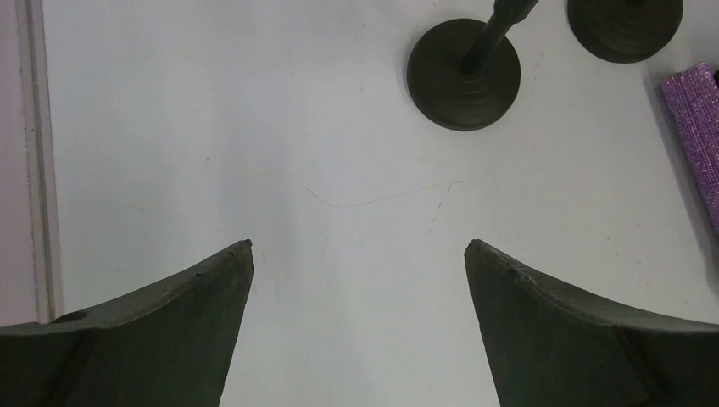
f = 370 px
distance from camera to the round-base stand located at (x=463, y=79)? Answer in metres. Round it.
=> 0.34
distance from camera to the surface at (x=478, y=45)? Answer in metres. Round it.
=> 0.30
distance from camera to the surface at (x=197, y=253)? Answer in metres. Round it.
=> 0.34
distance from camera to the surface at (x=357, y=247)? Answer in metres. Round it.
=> 0.34
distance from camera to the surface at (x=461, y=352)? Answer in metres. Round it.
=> 0.34
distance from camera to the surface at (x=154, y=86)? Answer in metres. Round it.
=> 0.35
